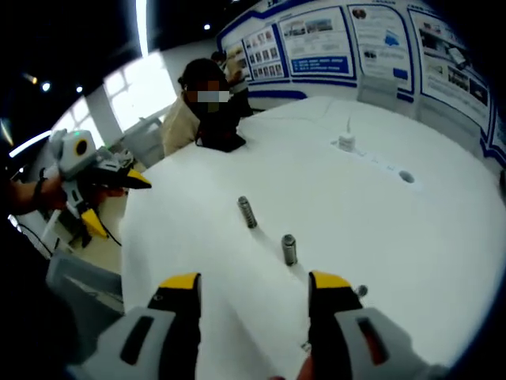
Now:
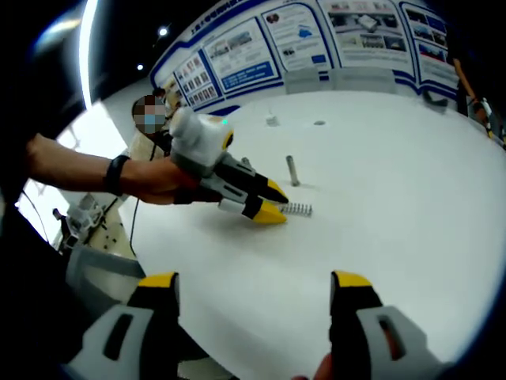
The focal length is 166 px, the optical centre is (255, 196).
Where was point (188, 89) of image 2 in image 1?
[254, 60]
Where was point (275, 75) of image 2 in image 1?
[350, 74]
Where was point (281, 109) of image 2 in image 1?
[357, 127]
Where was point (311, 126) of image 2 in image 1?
[395, 176]
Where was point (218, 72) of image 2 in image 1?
[289, 52]
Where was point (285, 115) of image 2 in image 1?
[361, 136]
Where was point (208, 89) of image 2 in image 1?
[275, 66]
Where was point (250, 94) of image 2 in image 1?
[318, 85]
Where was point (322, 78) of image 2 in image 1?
[399, 96]
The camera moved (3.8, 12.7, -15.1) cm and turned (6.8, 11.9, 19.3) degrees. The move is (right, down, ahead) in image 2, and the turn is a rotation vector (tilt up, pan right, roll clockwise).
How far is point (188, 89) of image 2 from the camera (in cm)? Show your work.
Match in image 1: (254, 60)
Lens distortion: too large to triangulate
Depth ≈ 278.6 cm
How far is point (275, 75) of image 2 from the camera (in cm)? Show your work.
Match in image 1: (350, 74)
Lens distortion: too large to triangulate
Depth ≈ 186.2 cm
